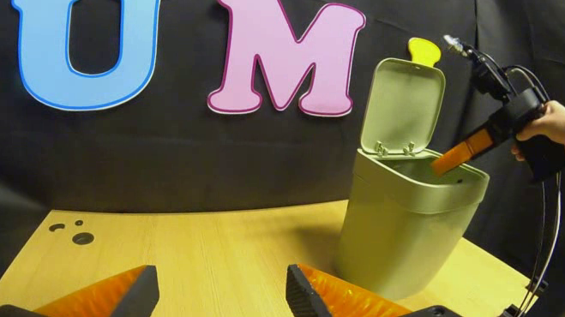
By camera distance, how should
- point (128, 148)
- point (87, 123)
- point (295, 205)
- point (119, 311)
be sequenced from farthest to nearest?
point (295, 205) → point (128, 148) → point (87, 123) → point (119, 311)

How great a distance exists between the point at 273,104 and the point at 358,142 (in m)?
0.29

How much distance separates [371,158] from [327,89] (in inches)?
9.43

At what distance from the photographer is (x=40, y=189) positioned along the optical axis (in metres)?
0.43

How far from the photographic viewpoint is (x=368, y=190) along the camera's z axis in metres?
0.46

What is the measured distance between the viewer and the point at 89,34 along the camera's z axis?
0.34 meters

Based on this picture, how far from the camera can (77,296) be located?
8.1 centimetres

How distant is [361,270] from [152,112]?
51.2cm

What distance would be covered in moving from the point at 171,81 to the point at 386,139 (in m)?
0.42

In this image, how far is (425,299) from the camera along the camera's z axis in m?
0.42

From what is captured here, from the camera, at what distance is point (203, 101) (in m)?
0.50

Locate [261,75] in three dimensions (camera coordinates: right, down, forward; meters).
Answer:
(-0.037, -0.188, 0.529)

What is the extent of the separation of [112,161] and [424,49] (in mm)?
884

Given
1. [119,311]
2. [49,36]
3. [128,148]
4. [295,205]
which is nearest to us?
[119,311]

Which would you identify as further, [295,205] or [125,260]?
[295,205]

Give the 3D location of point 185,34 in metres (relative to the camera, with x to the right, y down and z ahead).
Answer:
(-0.166, -0.257, 0.427)

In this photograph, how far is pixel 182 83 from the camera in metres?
0.47

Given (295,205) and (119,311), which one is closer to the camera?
(119,311)

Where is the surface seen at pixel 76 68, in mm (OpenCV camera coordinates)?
(-354, -182, 358)

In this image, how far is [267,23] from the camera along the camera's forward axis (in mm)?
479

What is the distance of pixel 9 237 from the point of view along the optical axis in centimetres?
40.5

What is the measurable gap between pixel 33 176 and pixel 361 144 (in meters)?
0.69

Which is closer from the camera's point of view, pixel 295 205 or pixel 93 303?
pixel 93 303
